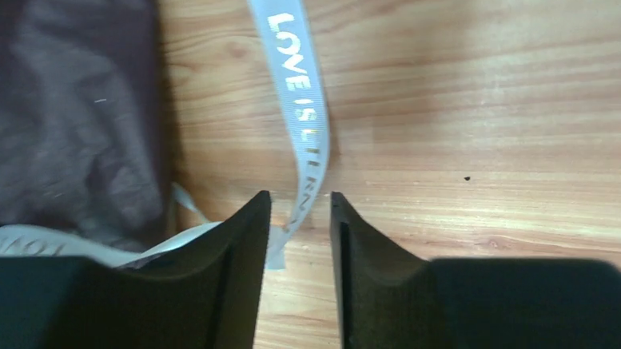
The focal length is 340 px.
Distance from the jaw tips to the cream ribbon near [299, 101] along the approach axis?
about 4.6cm
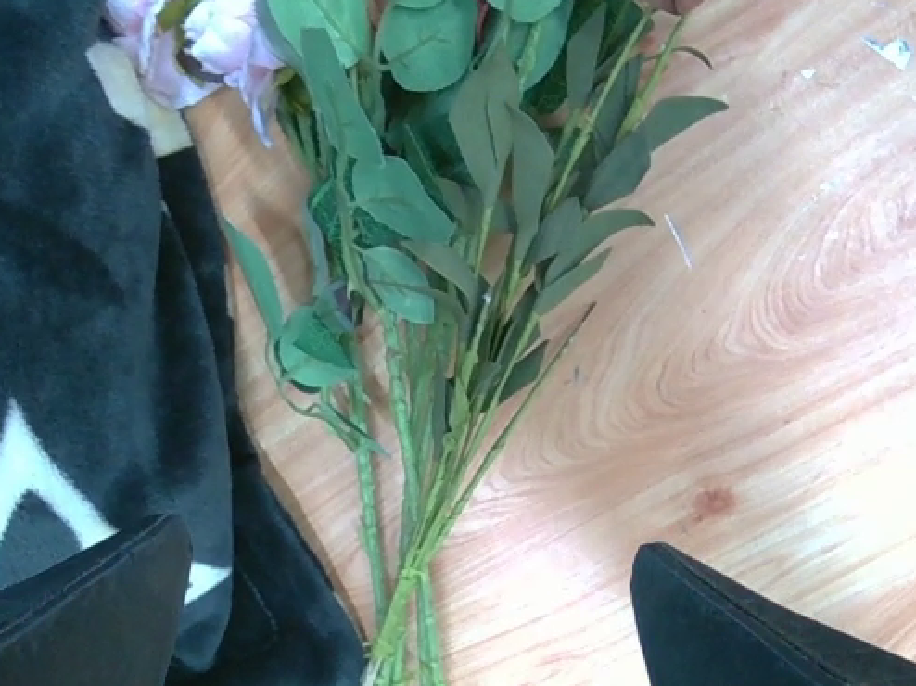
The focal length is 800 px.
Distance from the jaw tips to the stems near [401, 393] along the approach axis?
about 12.5cm
